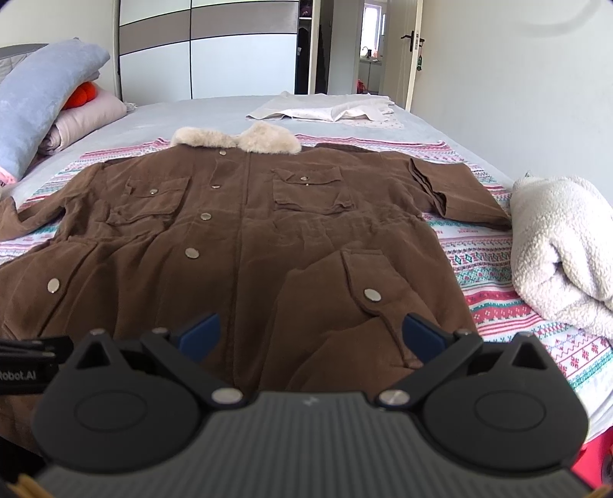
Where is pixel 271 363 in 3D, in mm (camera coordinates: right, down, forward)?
(-25, 71, 171)

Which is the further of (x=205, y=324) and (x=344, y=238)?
(x=344, y=238)

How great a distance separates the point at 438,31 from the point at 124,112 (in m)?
2.00

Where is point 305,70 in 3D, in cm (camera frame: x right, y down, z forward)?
(-3.7, -141.8, 191.8)

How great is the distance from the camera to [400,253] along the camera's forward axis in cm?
26.9

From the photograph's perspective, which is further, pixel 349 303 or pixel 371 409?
pixel 349 303

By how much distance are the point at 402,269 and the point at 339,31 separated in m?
3.83

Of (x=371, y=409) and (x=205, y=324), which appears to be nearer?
(x=371, y=409)

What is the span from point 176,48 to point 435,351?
2526 mm

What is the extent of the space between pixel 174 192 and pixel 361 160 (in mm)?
339

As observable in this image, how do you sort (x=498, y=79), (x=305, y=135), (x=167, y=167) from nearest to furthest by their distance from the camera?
(x=167, y=167)
(x=305, y=135)
(x=498, y=79)

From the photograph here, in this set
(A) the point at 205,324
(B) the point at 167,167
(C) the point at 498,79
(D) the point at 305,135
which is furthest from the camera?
(C) the point at 498,79

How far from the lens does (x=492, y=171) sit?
0.60 m

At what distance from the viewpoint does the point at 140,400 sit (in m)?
0.05

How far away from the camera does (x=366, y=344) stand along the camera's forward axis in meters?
0.17

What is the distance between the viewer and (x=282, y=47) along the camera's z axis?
175.1cm

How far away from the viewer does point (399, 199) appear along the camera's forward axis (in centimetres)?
38.0

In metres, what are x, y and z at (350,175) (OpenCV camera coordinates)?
(0.066, -0.126, 0.461)

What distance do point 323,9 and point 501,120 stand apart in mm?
2925

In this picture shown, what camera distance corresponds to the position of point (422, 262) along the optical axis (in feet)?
0.82

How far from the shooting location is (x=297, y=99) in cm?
122.6

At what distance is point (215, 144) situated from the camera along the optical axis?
0.47 metres

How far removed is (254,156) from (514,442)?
0.53 m
